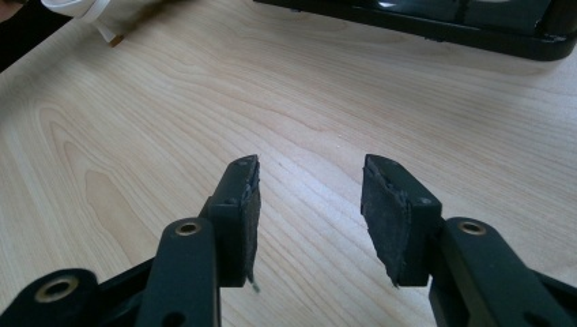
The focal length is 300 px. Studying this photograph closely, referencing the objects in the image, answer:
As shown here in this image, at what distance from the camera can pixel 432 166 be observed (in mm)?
156

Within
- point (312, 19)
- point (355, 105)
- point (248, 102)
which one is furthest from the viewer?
point (312, 19)

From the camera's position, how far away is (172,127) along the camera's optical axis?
9.37 inches

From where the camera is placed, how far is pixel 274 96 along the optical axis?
221 millimetres

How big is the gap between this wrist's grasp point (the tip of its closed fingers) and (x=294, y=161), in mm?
73

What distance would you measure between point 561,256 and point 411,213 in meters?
0.100

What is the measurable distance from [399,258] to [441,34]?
181mm

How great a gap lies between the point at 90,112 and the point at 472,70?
326 mm

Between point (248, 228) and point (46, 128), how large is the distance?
32.5 cm

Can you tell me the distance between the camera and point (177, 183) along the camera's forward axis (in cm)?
20.5

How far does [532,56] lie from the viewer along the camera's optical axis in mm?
170

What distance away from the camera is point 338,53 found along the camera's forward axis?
225 millimetres

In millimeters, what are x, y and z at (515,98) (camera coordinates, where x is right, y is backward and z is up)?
(126, -162, 36)

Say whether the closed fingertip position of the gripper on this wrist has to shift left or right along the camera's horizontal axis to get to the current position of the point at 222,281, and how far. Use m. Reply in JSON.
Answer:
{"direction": "left", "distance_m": 0.026}

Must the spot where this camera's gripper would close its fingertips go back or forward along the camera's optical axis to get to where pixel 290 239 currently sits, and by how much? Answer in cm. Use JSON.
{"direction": "forward", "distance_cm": 4.7}

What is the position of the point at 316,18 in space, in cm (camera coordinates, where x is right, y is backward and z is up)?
(2.5, -25.8, 12.6)

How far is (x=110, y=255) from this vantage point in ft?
0.622

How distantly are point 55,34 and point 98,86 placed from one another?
21.3 cm

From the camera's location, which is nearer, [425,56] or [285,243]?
[285,243]

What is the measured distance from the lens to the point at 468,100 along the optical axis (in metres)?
0.171

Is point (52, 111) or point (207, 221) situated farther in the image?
point (52, 111)

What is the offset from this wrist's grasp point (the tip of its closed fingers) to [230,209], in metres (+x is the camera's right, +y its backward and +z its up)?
(-0.023, 0.041, -0.005)

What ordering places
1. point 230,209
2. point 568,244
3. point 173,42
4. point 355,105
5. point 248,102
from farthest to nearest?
point 173,42, point 248,102, point 355,105, point 568,244, point 230,209

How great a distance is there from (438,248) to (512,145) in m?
0.116

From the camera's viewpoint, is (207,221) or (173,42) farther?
(173,42)

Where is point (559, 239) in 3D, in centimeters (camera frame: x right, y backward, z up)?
(11.4, -12.3, -3.2)

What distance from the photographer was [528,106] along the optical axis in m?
0.158
